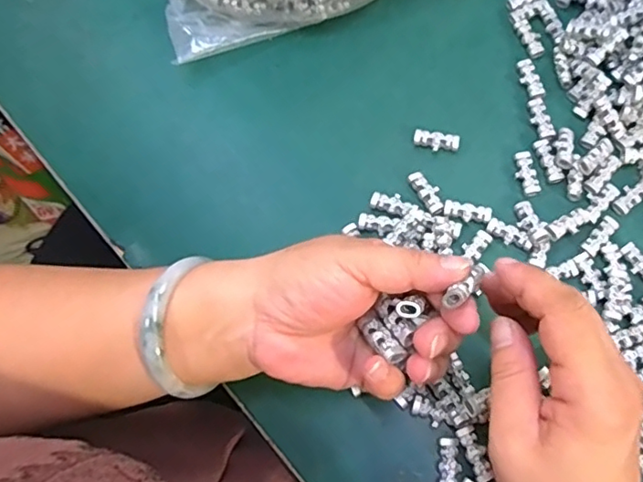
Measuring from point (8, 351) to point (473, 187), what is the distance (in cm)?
25.9

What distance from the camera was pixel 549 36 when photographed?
0.372 metres

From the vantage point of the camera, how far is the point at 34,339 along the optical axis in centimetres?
27.3

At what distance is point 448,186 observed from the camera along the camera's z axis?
348mm

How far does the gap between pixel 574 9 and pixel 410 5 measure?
12.2 centimetres

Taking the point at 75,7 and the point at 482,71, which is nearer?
the point at 482,71

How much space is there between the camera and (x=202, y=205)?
367 millimetres

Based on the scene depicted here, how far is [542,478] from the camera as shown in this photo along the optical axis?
8.13 inches

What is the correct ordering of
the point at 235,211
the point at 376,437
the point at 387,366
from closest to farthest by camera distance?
1. the point at 387,366
2. the point at 376,437
3. the point at 235,211

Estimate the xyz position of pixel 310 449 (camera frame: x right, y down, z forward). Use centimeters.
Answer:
(-0.4, 11.4, 31.2)

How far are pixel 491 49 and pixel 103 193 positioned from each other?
10.97 inches

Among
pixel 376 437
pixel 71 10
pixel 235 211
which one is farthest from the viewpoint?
pixel 71 10

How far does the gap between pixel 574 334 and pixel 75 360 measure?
21.9 cm

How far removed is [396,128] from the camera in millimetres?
368

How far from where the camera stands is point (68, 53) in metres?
0.405

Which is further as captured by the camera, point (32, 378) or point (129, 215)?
point (129, 215)

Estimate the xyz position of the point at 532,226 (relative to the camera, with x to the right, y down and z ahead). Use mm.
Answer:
(131, -9, 320)

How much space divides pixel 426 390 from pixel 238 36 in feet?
0.885

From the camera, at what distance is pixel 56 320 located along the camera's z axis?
275 mm

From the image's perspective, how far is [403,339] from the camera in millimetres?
262

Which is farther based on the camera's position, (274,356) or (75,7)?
(75,7)

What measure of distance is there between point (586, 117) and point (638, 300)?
0.419 ft

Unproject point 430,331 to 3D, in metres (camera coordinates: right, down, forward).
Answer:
(0.051, 0.042, 0.249)
